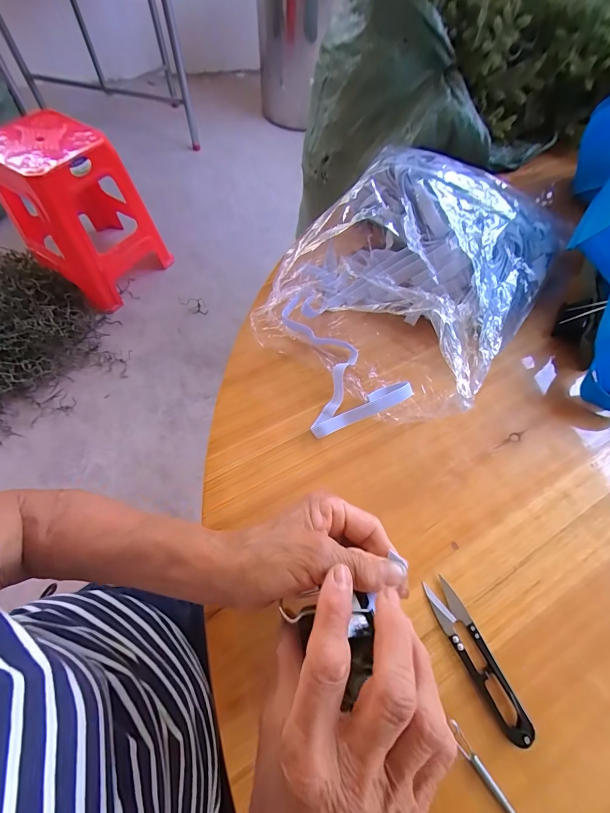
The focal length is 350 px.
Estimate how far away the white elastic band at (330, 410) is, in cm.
34.8
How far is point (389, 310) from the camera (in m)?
0.309
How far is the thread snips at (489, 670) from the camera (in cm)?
24.6
